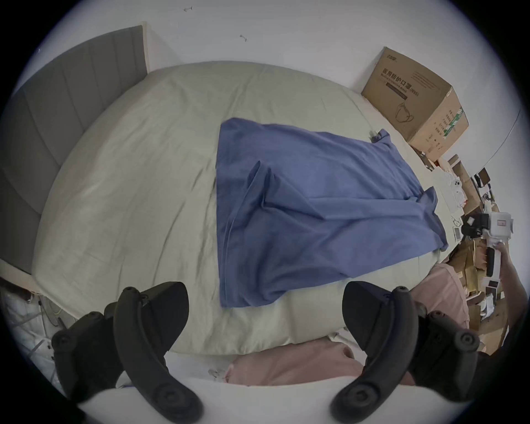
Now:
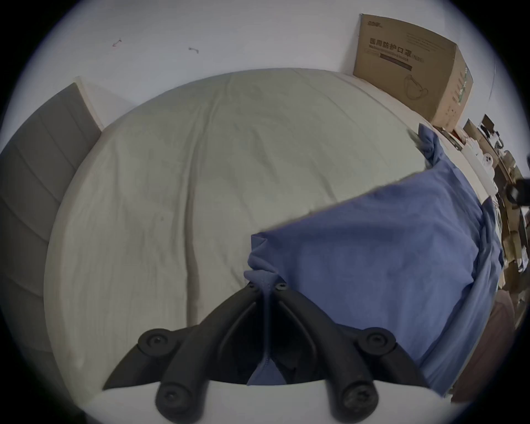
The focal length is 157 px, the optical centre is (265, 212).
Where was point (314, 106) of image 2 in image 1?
[307, 100]
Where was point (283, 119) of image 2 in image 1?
[286, 100]
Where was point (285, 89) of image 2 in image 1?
[296, 86]
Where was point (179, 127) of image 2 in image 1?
[228, 86]
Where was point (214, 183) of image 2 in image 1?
[246, 111]
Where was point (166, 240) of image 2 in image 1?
[220, 121]
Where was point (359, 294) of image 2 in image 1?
[295, 152]
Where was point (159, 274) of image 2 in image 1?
[214, 129]
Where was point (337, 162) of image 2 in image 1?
[303, 120]
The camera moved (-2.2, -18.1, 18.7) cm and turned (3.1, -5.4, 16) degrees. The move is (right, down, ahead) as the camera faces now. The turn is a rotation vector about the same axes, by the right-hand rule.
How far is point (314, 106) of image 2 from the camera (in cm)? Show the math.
Match in image 1: (307, 100)
Lens distortion: too large to triangulate
Estimated depth ≈ 26.4 cm
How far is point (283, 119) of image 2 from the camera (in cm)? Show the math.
Match in image 1: (286, 100)
Lens distortion: too large to triangulate
Estimated depth ≈ 23.0 cm
